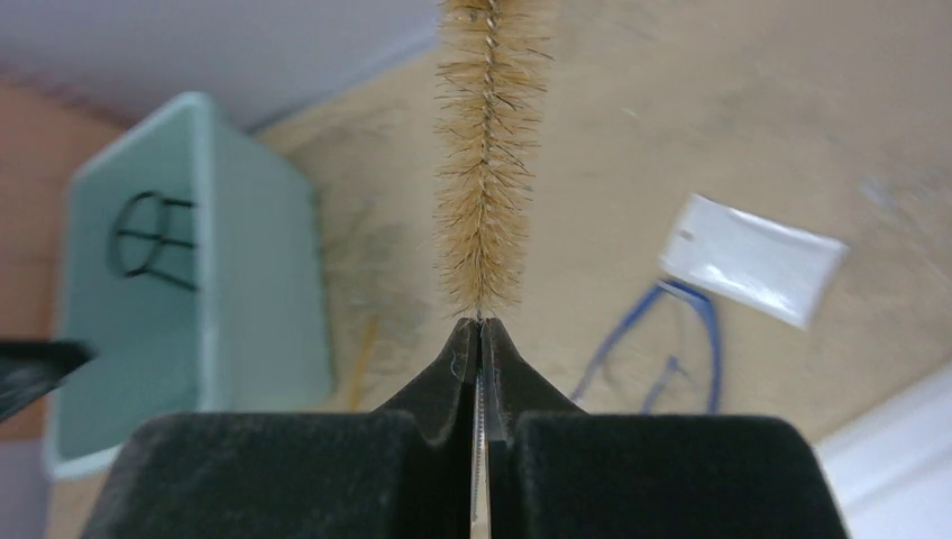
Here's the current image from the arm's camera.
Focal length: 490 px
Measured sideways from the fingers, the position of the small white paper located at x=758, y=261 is 184 millimeters right.
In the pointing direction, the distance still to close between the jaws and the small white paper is 128 millimeters.
